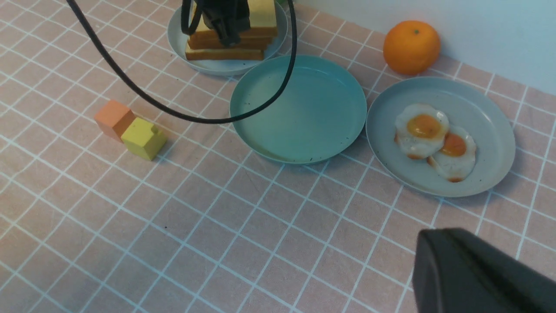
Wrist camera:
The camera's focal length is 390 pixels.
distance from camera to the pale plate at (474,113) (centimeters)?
54.0cm

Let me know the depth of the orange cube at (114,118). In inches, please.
20.0in

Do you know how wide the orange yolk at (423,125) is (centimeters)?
3.8cm

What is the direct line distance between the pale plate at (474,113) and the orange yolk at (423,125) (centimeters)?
8.1cm

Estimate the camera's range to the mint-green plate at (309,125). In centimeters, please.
53.9cm

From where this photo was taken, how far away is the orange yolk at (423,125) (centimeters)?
51.8cm

